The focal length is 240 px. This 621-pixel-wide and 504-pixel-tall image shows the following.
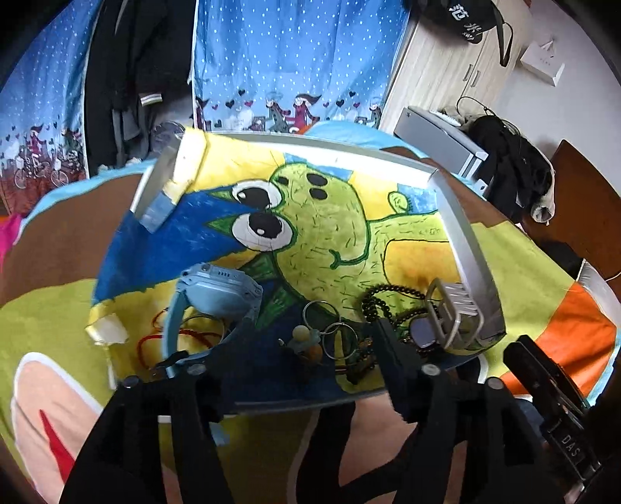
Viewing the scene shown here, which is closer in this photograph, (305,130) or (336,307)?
(336,307)

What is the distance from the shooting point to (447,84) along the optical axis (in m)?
0.67

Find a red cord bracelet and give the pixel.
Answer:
(151, 337)

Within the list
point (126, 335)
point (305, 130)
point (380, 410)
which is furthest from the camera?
point (305, 130)

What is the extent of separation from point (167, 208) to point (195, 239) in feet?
0.14

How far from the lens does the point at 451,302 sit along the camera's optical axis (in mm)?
156

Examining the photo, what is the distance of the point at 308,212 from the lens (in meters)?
0.23

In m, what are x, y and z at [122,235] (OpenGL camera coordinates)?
(-0.136, 0.018, -0.130)

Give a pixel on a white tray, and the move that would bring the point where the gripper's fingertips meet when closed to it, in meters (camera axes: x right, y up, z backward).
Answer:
[460, 240], offset (0.190, 0.061, -0.131)

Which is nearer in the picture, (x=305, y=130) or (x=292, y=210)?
(x=292, y=210)

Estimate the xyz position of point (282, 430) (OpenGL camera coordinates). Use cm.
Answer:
(-2.1, -12.2, -13.9)

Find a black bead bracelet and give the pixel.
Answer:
(388,299)

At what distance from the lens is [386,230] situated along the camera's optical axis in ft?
0.81

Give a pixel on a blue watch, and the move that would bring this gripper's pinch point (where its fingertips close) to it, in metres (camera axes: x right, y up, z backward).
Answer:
[217,291], offset (-0.055, 0.017, -0.002)

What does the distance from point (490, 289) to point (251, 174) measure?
11.76 inches

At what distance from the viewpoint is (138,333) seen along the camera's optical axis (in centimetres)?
12.6

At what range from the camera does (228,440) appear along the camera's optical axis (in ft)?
0.41

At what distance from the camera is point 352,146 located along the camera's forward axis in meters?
0.26

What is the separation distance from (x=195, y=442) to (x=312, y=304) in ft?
0.48

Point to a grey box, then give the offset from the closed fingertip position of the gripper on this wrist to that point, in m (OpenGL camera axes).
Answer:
(443,140), offset (0.426, 0.429, -0.485)

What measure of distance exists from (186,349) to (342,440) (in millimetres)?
135

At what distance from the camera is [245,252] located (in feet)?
0.63
